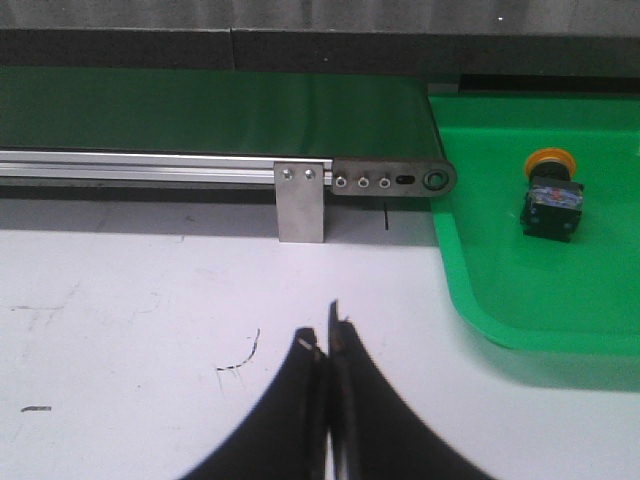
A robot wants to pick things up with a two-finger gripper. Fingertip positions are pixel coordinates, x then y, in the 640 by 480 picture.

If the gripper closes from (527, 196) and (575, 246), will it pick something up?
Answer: Yes

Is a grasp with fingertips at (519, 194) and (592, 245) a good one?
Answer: Yes

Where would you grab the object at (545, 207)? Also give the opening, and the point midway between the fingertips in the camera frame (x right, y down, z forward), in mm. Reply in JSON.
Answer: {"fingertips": [[504, 211], [588, 226]], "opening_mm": 58, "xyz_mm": [172, -7, 372]}

